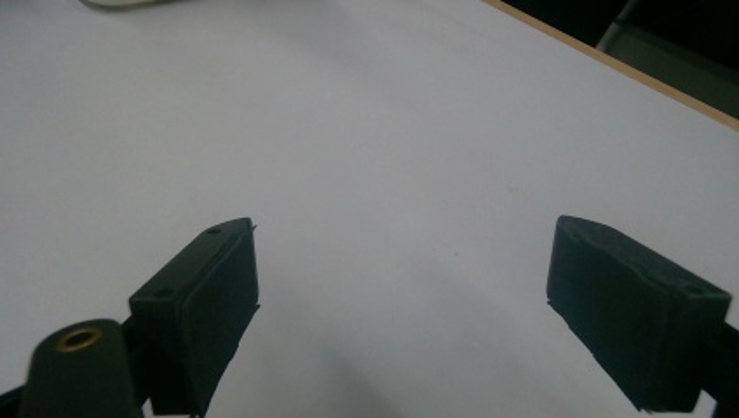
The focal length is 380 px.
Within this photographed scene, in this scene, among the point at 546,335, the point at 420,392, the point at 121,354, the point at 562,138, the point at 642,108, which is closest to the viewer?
the point at 121,354

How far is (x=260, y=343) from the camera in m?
0.139

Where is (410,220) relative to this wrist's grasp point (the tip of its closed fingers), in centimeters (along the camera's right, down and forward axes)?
(1.2, -0.1, 7.9)

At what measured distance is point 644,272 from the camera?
70 millimetres

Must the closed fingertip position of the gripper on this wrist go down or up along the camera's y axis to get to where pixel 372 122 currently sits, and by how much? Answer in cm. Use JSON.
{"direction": "up", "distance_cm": 6.1}

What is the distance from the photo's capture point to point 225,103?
0.223 metres

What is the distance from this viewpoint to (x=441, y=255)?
18.1 cm

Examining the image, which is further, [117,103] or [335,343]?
[117,103]

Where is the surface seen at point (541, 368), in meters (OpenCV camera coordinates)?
(0.070, 0.065, 0.153)

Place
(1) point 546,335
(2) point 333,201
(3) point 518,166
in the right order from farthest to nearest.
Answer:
(3) point 518,166 → (2) point 333,201 → (1) point 546,335

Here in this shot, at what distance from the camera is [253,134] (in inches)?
8.29

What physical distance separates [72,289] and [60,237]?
0.026 meters

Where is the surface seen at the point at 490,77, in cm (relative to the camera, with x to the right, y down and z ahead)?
(10.0, -10.8, 31.0)

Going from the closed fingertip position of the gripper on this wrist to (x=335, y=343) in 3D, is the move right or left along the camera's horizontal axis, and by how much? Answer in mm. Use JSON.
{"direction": "left", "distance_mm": 22}

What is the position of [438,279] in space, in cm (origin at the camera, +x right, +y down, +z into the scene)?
(3.1, 3.2, 17.2)

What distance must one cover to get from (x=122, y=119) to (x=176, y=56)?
0.069m

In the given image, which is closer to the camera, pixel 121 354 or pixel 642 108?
pixel 121 354

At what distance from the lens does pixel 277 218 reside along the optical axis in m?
0.177

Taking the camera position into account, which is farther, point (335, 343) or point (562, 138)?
point (562, 138)

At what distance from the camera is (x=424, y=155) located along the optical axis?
0.744ft

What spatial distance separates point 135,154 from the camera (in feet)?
0.609

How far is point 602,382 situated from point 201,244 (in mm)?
164

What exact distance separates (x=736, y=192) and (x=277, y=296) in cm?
32.4

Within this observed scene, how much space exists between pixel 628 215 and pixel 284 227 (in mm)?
204

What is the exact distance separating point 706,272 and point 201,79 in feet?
1.032

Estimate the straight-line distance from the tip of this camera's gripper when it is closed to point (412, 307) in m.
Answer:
0.060

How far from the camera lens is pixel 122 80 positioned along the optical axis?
0.219 meters
